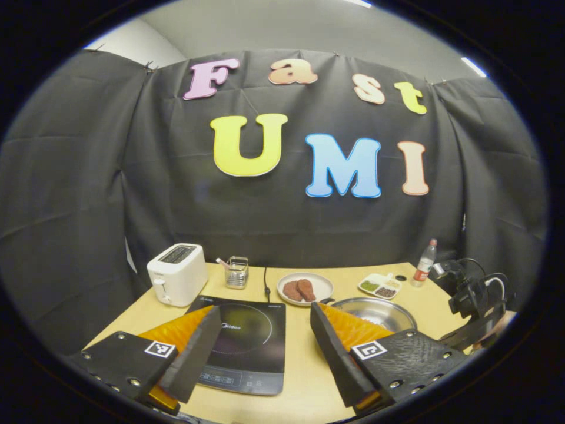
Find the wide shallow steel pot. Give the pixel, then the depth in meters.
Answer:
(376, 310), 0.484 meters

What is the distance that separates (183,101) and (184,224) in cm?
77.1

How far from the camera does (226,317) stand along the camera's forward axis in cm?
43.8

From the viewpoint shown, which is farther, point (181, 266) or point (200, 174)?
point (200, 174)

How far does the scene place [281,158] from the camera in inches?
32.52

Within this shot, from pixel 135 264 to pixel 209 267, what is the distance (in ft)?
1.94

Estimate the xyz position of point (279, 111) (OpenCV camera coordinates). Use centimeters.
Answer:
(-0.3, -54.7, 78.6)

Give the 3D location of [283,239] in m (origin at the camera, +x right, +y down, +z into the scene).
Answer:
(0.008, 0.152, 0.890)

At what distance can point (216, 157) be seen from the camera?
0.81 meters

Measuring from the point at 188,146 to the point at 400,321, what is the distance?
118.4 cm

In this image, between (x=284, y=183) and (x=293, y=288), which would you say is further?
(x=284, y=183)

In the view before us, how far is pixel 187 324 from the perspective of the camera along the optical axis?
101 millimetres

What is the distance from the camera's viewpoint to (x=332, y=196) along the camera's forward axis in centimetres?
86.0

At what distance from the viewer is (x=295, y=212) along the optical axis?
870 mm

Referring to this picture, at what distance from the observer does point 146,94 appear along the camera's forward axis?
718 millimetres

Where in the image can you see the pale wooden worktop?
(303,382)

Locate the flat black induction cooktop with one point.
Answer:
(244, 344)

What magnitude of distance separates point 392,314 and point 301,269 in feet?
1.73

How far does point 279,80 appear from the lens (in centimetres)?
75.6

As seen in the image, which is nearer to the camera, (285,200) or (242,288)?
(242,288)
